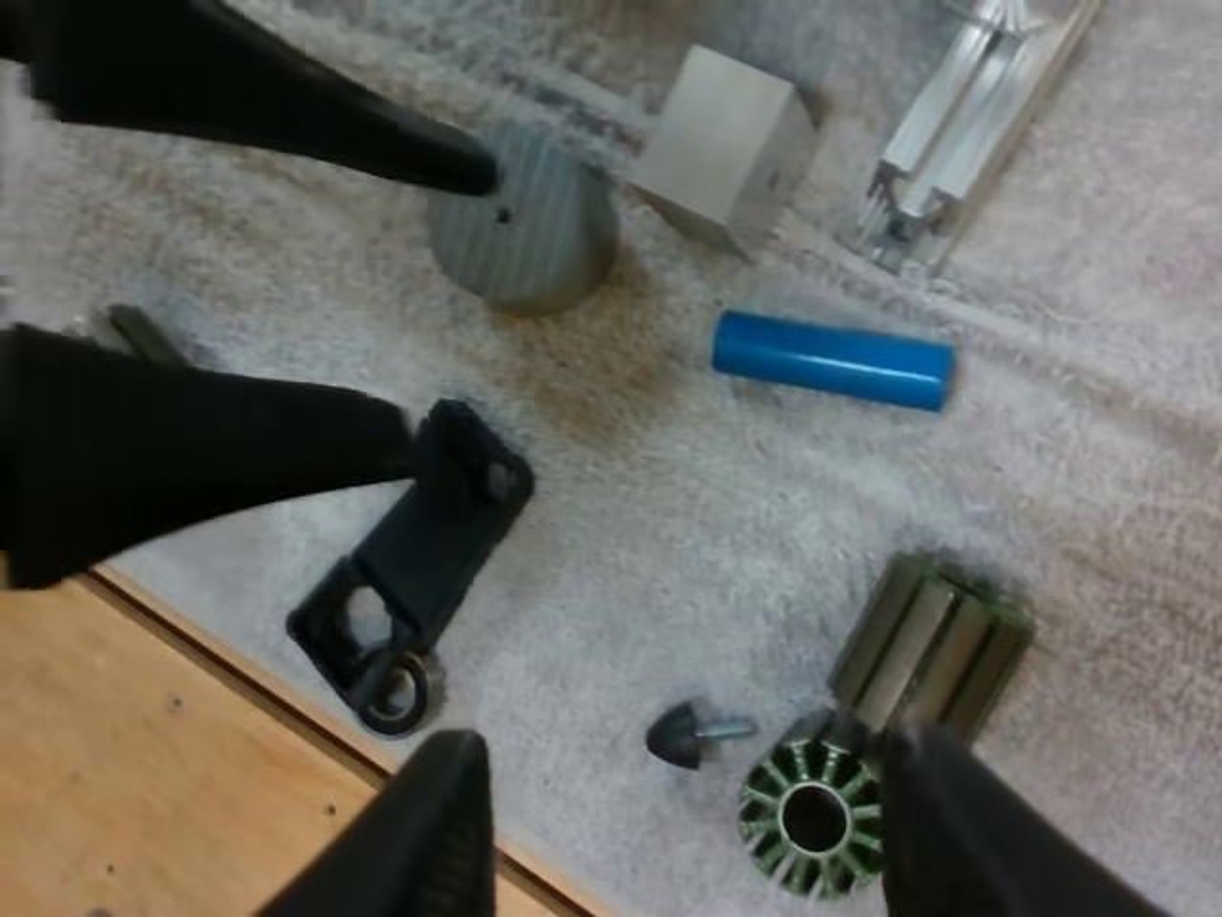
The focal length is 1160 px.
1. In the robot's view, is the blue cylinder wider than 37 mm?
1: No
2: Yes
1
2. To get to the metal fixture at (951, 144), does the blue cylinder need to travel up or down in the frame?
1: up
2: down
1
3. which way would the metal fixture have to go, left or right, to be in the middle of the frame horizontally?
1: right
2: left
2
